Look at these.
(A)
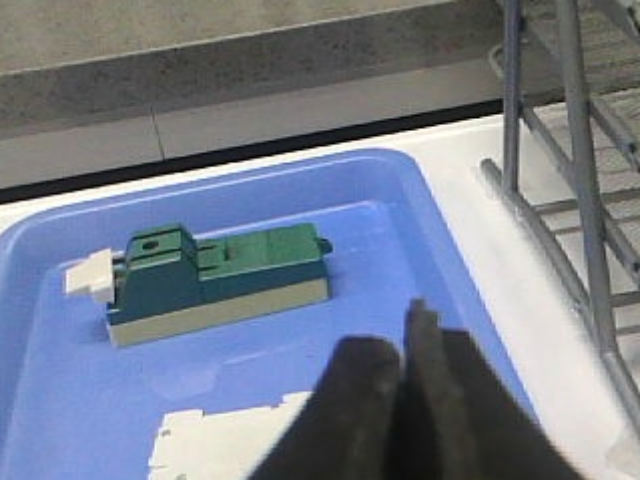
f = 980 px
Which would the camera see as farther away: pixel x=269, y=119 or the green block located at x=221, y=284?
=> That would be pixel x=269, y=119.
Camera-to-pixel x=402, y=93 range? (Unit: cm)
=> About 72.2 centimeters.
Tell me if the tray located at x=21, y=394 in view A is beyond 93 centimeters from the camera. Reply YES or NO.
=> NO
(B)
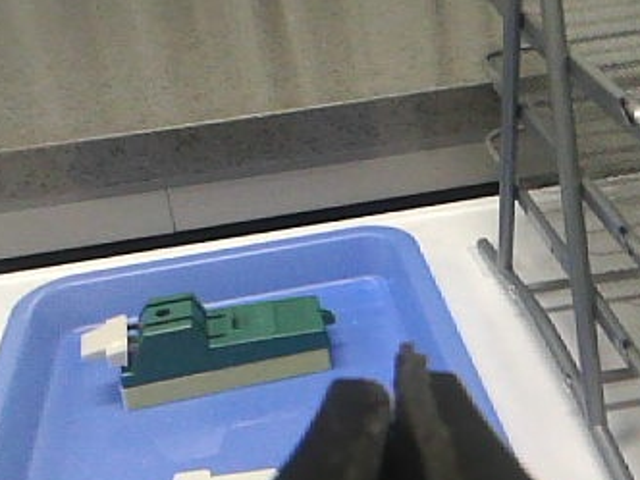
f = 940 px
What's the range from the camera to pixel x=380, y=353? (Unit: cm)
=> Estimated at 57.7 centimeters.
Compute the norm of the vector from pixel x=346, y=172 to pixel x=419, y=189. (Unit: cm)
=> Close to 6.1 centimeters.
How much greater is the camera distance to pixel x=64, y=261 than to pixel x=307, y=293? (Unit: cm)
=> Roughly 10.2 centimeters farther from the camera.
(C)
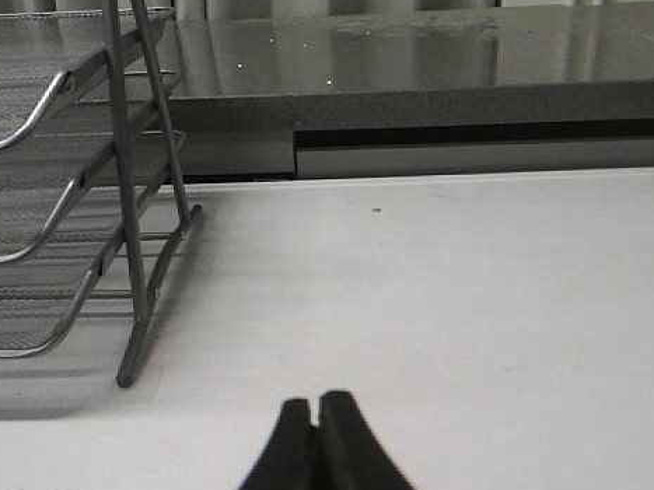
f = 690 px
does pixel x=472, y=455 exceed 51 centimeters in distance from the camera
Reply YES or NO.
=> NO
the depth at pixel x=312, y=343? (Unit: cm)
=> About 46.4 centimeters from the camera.
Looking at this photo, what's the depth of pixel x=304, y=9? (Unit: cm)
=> Its depth is about 115.9 centimeters.
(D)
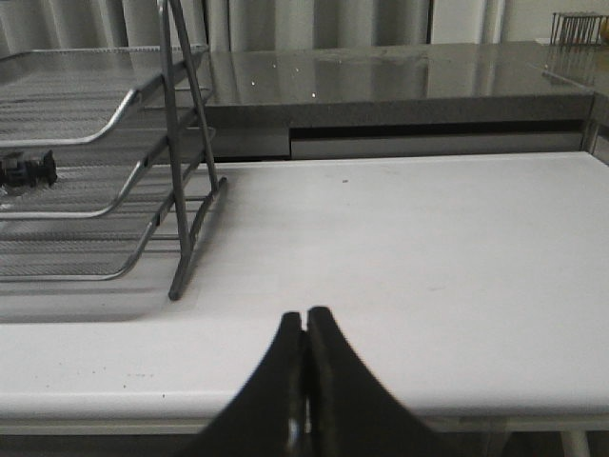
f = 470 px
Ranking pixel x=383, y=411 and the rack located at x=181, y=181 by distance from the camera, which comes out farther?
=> It would be the rack located at x=181, y=181.
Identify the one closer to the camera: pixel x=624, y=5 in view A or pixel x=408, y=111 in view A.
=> Should be pixel x=624, y=5 in view A.
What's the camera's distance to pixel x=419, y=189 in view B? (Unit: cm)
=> 74.3 centimeters from the camera.
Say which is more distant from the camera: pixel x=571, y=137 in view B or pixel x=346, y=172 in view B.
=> pixel x=346, y=172 in view B
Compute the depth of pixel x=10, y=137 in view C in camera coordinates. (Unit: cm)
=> Its depth is about 34.9 centimeters.
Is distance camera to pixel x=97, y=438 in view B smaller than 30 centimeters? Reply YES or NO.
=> NO
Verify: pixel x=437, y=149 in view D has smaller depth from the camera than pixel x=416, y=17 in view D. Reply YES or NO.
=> YES
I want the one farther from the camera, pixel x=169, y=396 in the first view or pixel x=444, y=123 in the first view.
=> That would be pixel x=444, y=123 in the first view.
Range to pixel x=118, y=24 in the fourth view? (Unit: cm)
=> Roughly 123.2 centimeters from the viewpoint.
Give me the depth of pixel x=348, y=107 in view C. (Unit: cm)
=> About 70.2 centimeters from the camera.
